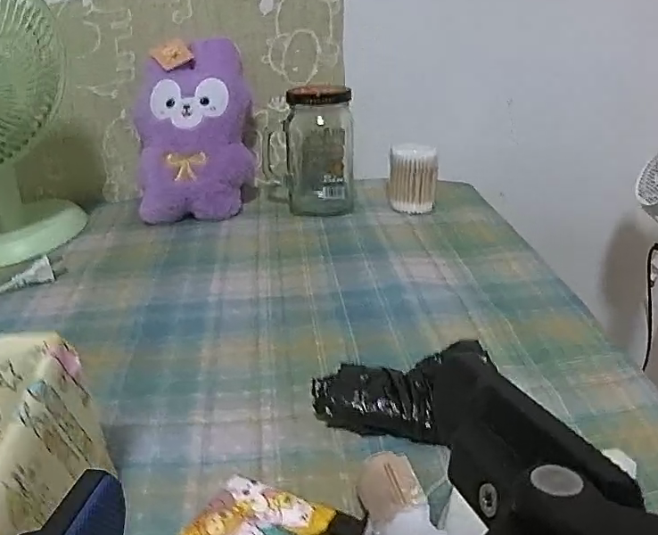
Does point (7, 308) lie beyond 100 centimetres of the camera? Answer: no
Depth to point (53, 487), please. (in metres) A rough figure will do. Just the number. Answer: 0.18
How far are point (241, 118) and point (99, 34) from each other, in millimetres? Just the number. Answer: 222
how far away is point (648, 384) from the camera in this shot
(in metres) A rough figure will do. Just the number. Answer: 0.33
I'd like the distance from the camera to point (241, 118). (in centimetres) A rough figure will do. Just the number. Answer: 61
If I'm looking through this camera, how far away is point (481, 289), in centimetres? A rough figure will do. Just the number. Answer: 46
